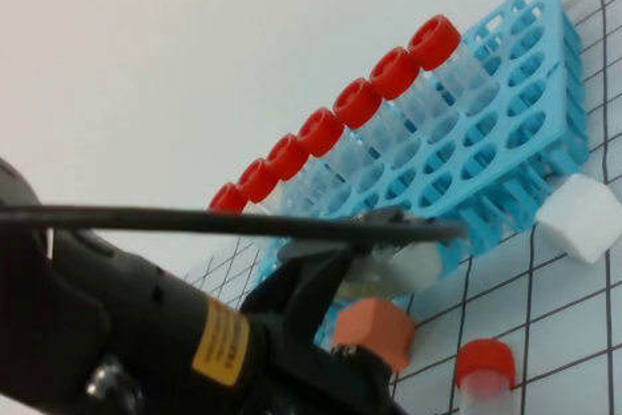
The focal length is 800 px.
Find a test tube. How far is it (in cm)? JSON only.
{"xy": [436, 45], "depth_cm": 45.0}
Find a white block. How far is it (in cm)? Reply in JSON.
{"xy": [584, 218], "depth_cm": 39.1}
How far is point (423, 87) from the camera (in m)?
0.477
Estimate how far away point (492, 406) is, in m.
0.375
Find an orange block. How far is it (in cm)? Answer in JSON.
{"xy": [375, 325], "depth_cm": 45.0}
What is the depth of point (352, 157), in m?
0.525
